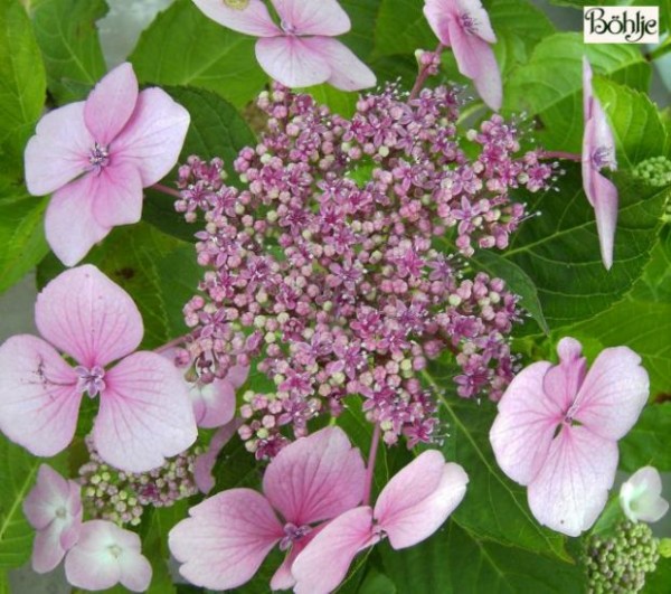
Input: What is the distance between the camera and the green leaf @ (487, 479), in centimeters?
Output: 28.7
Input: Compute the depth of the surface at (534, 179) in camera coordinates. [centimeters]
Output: 28.1
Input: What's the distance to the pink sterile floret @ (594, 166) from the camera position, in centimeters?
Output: 28.3
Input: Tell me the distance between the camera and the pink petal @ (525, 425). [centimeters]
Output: 26.2
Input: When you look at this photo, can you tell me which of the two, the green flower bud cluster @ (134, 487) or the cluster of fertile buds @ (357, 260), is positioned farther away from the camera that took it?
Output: green flower bud cluster
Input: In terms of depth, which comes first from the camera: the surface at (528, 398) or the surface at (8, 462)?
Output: surface at (528, 398)
